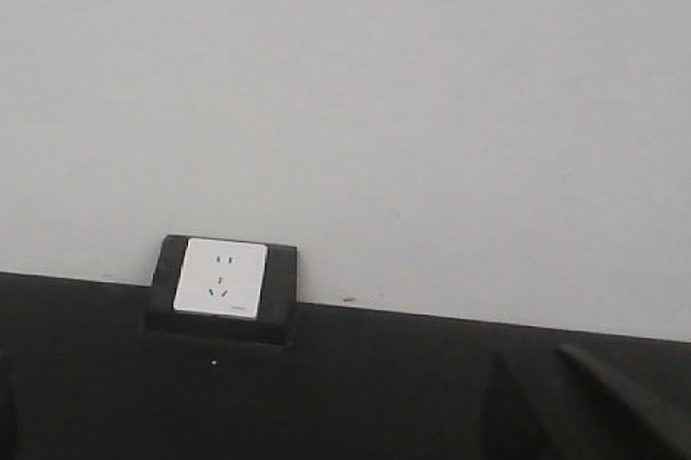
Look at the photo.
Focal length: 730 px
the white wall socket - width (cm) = 8.4
